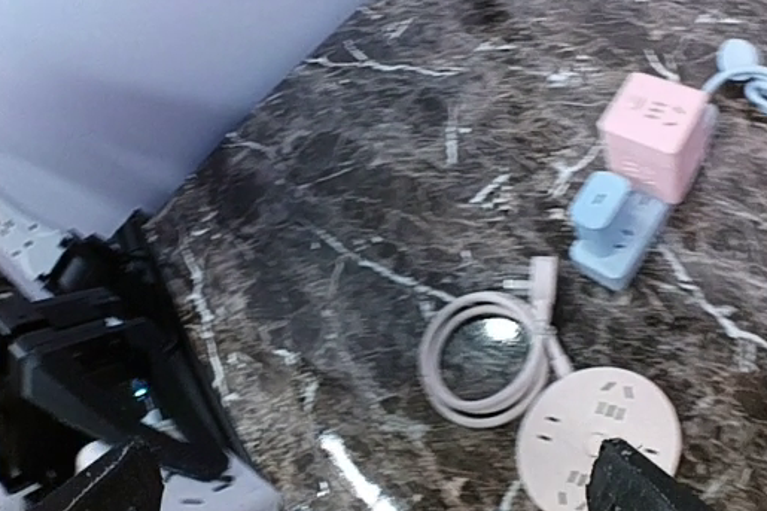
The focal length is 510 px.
Operator: gap between jaw tips and the round pale socket disc located at 597,428, in inches? Number only.
Robot: 9.2
